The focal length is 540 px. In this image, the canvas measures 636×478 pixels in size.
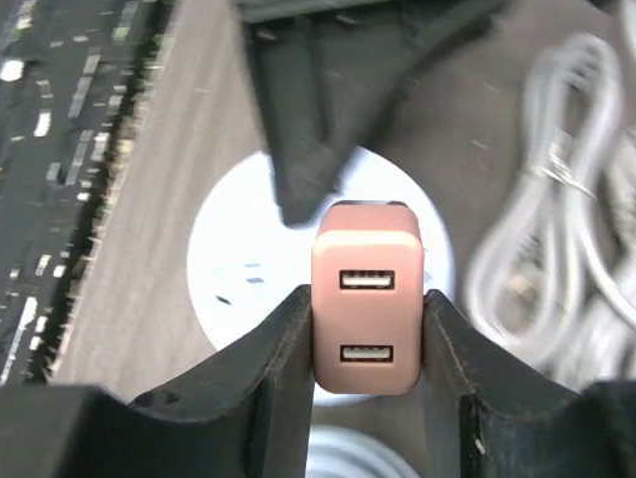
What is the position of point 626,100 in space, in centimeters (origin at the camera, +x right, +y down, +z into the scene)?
(17.6, -7.9, 28.9)

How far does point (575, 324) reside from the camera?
230 millimetres

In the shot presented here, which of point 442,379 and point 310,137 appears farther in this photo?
point 310,137

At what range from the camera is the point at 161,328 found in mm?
260

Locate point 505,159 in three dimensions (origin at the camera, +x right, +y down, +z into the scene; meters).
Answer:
(0.101, -0.043, 0.280)

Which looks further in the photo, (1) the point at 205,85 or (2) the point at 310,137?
(1) the point at 205,85

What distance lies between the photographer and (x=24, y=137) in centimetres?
27.8

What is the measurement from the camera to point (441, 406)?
0.100 meters

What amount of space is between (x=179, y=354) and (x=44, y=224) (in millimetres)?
89

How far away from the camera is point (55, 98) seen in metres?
0.283

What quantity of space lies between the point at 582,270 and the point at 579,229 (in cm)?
1.9

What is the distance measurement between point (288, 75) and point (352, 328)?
0.382 ft

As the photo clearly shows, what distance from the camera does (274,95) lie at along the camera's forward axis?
0.207m

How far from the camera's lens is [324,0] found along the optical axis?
7.37 inches

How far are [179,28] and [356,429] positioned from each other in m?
0.224

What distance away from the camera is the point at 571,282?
22.9cm

